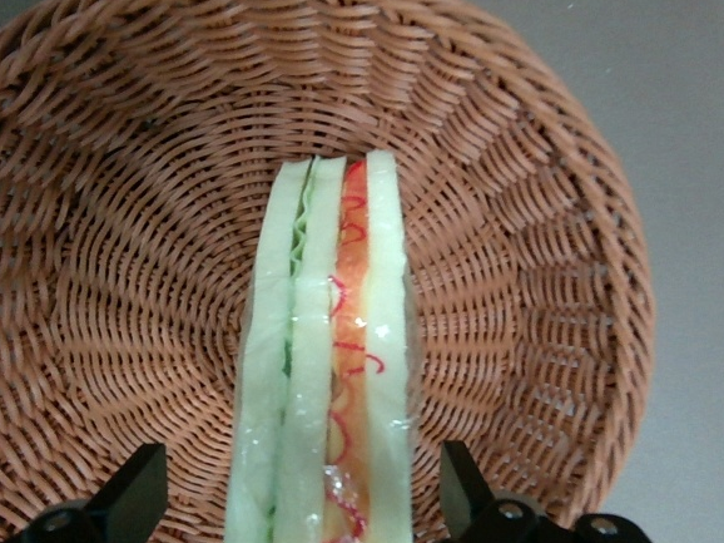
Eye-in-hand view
Input: Identify the one closer to the camera: pixel (164, 184) or the sandwich near (323, 368). Reply in plain English.
Output: Depth-wise, of pixel (164, 184) and the sandwich near (323, 368), the nearer is the sandwich near (323, 368).
Input: Depth to pixel (35, 134), please. Reply in plain English.
Output: In this image, the depth of pixel (35, 134) is roughly 18.6 centimetres.
Input: Tell me the distance from the camera to pixel (227, 148). Reply in plain English.
Output: The camera is separated from pixel (227, 148) by 21.3 centimetres.
Input: What's the z-distance of pixel (530, 326) from the camera? Reply in plain English.
Output: Seen from the camera, pixel (530, 326) lies at a depth of 22.5 centimetres.
Input: Based on this photo, what's the distance between pixel (87, 104) and the sandwich near (323, 368)? Reply in plain English.
Output: The distance separating pixel (87, 104) and the sandwich near (323, 368) is roughly 14.1 centimetres.
Input: Pixel (36, 413) is how far from pixel (35, 134)? Reply in plain English.
Output: Pixel (35, 134) and pixel (36, 413) sit about 12.3 centimetres from each other.
Input: How far is pixel (87, 104) from me, looking through this camera? Reply in plain English.
Output: The z-distance from the camera to pixel (87, 104) is 18.9 centimetres.
Input: Depth of pixel (332, 147) from the viewer? Reply in plain English.
Output: Measured from the camera, pixel (332, 147) is 21.2 centimetres away.
